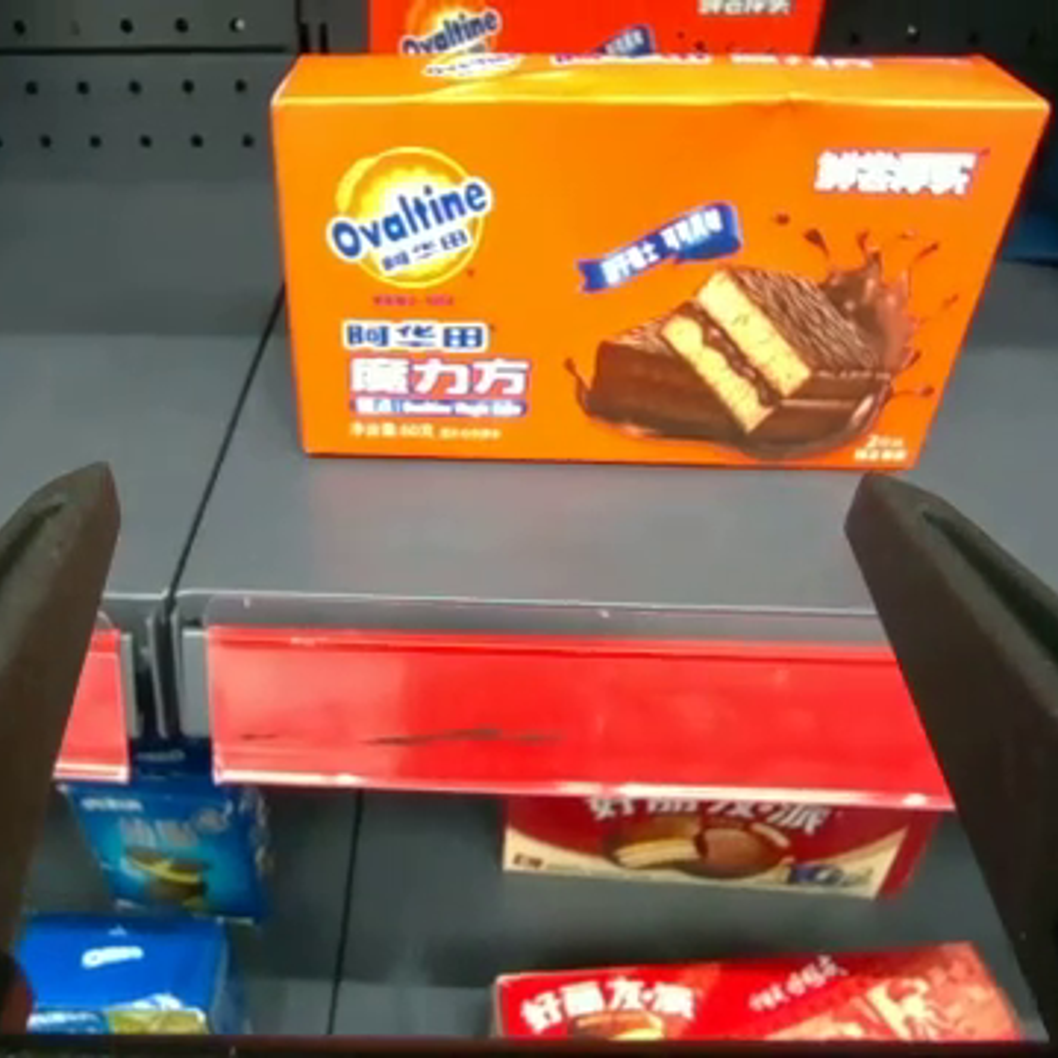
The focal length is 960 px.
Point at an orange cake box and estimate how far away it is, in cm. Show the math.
Location: (639, 260)
Endpoints: (285, 256), (990, 263)
Apparent size = √((990 − 285)² + (263 − 256)²) = 705 px
True size ≈ 17.5 cm
Distance from the camera = focal length × true size ÷ apparent size = 960 × 17.5 ÷ 705 = 23.8 cm
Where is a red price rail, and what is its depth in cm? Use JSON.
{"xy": [474, 627], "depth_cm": 23.7}
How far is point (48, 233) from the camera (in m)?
0.420
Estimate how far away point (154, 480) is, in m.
0.281
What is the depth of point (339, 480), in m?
0.277
